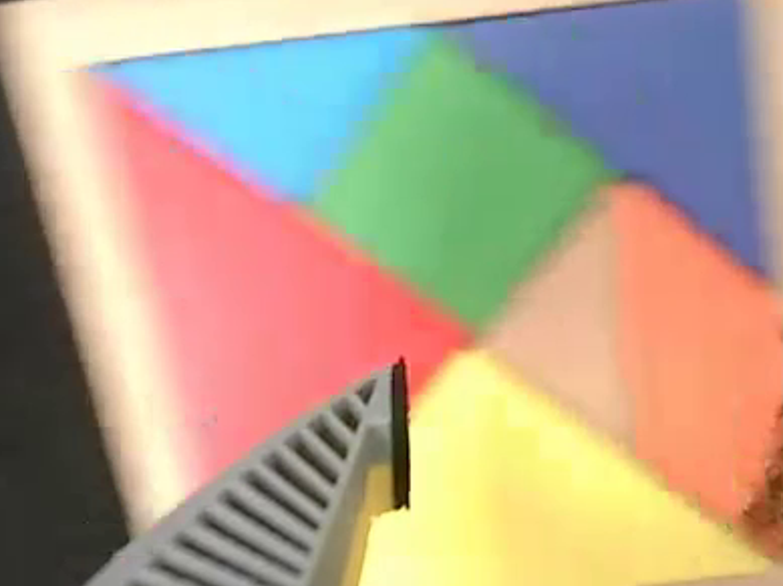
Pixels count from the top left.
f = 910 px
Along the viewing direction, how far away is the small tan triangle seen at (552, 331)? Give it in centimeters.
From where the picture was taken, the small tan triangle seen at (552, 331) is about 16 cm away.
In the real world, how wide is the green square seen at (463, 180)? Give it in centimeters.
For the green square seen at (463, 180), the width is 3 cm.
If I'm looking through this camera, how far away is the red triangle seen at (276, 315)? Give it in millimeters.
The red triangle seen at (276, 315) sits 151 mm from the camera.
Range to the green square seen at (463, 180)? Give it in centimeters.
The green square seen at (463, 180) is at a depth of 15 cm.
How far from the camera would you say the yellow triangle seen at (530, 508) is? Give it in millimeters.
From the viewpoint of this photo, the yellow triangle seen at (530, 508) is 164 mm away.
